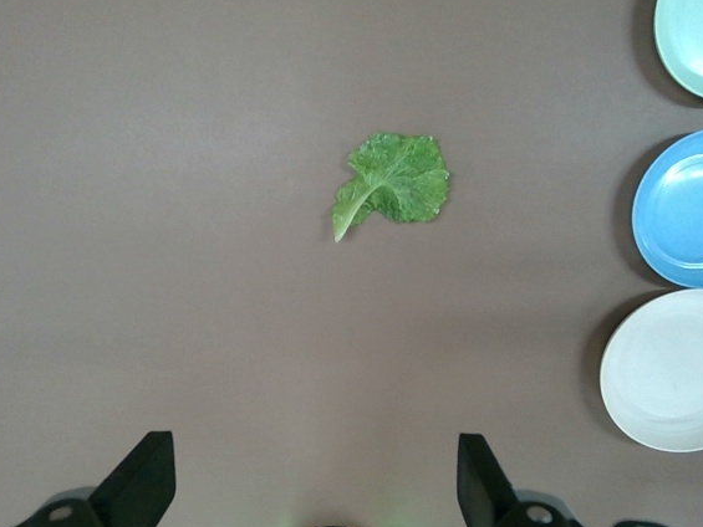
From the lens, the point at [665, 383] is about 64.3 cm away.
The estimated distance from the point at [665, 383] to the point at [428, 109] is 48.2 cm.
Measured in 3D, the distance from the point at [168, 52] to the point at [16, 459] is 63.6 cm.
